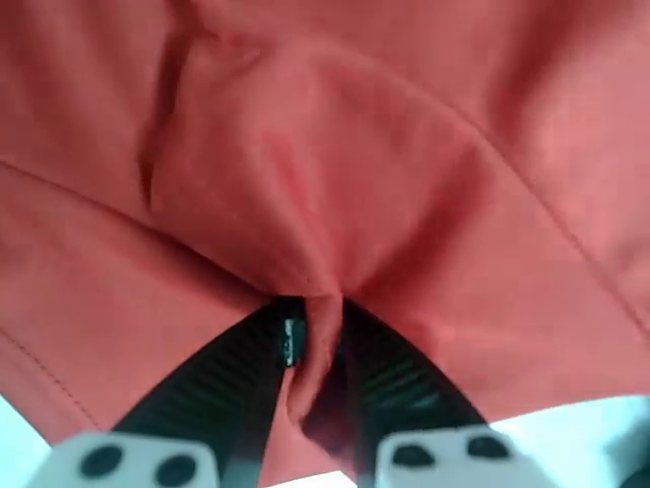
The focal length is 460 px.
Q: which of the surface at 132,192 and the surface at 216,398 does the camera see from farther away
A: My answer is the surface at 132,192.
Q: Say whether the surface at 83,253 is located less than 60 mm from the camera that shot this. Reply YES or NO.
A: NO.
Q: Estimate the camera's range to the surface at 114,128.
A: 111 mm from the camera.
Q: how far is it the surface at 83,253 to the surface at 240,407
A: About 62 mm.
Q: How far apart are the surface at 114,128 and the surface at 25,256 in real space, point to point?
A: Roughly 41 mm in a straight line.
